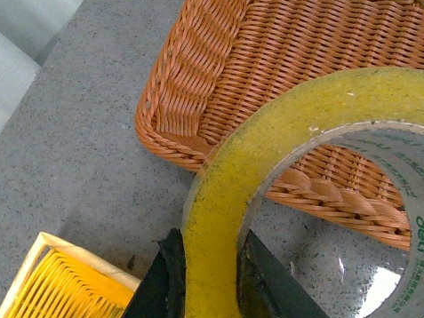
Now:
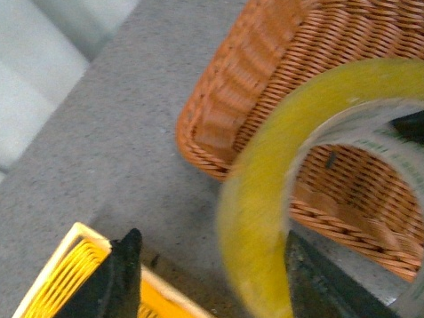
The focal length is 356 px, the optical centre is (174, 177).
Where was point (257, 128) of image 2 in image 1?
[220, 112]
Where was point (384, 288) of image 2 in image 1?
[366, 256]
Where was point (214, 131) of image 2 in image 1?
[176, 119]
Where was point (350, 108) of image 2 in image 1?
moved
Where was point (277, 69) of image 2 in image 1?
[233, 50]
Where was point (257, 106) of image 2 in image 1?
[217, 89]
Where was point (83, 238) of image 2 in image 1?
[50, 248]
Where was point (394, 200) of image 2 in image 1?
[364, 166]
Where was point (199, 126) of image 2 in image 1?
[159, 115]
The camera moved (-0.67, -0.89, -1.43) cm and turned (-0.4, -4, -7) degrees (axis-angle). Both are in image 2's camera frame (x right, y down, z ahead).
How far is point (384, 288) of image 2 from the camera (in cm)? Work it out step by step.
Match in image 1: (366, 256)
Lens distortion: small
Without the rotation = (366, 256) rotated by (0.4, 4, 7) degrees = (387, 282)
Shift in y = 282 - 288 = -6 px, too small to triangulate
Depth by eye: about 26.8 cm
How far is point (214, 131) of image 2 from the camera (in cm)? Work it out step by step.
Match in image 1: (176, 119)
Lens distortion: small
Without the rotation = (176, 119) rotated by (0.4, 4, 7) degrees = (208, 118)
Shift in y = 118 - 131 = -13 px
Pixels from centre = 118 - 177 = -59 px
Depth = (focal length * move down - pixels from centre * move ahead) / shift = (356 * (-0.89) - (-59) * (-1.43)) / (-13) = (-316.84 - 84.37) / (-13) = -401.21 / (-13) = 30.9 cm
